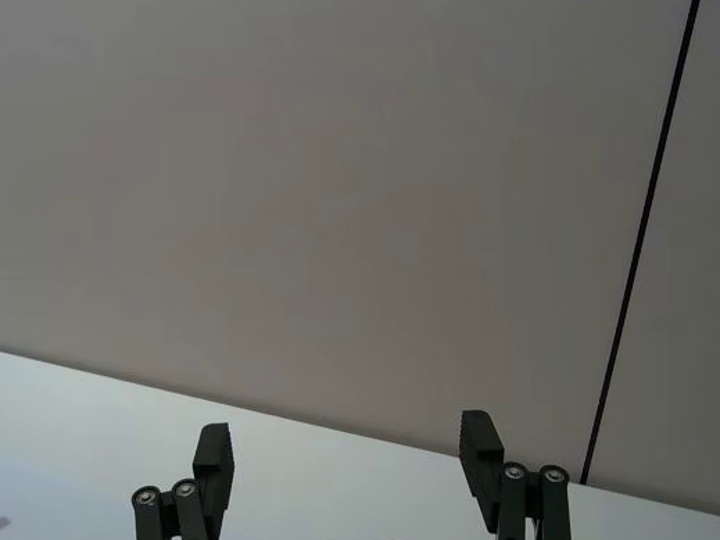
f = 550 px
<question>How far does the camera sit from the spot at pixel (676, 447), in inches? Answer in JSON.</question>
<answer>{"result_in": 17.2}</answer>
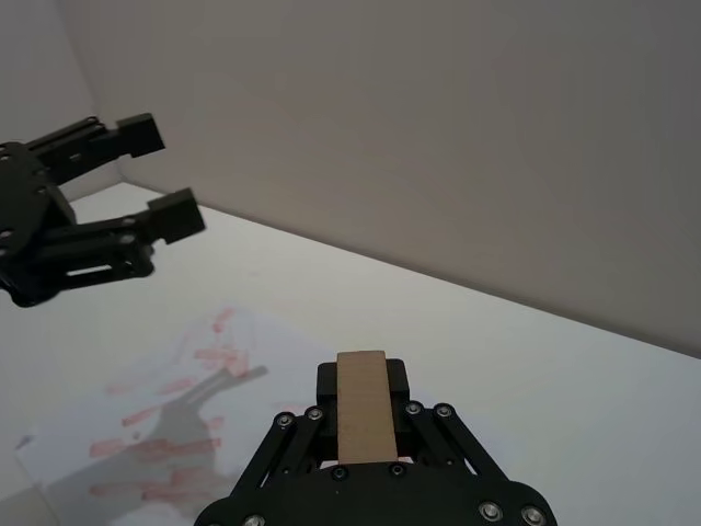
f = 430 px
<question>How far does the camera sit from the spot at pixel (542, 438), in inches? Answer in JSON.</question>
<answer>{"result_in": 11.7}</answer>
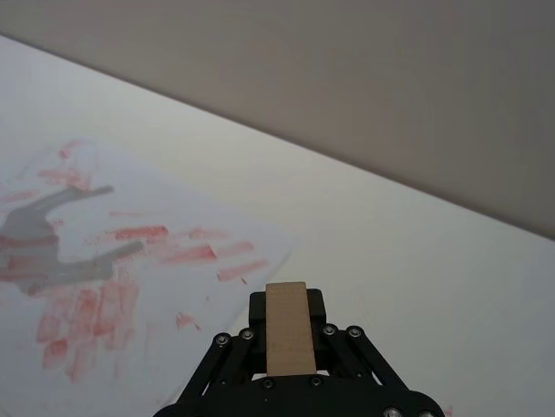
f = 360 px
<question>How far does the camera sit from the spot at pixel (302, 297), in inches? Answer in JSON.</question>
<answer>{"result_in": 6.0}</answer>
